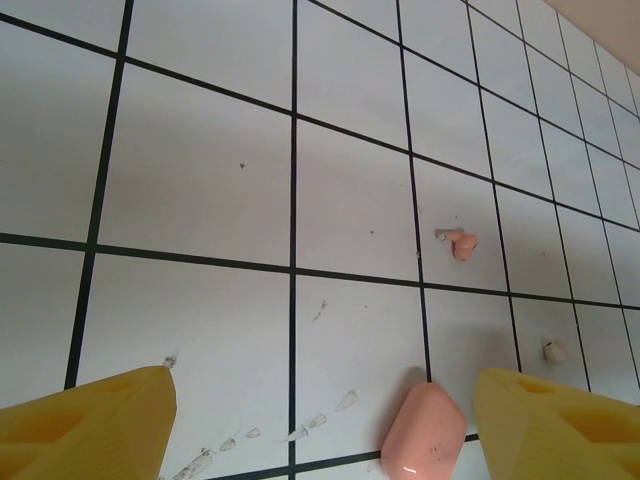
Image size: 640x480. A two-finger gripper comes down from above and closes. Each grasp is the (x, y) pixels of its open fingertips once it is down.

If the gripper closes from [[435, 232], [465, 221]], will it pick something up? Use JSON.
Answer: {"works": false, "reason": "slips"}

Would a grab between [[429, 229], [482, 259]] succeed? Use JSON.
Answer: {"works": true}

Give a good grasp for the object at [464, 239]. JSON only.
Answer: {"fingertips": [[429, 238], [483, 250]]}

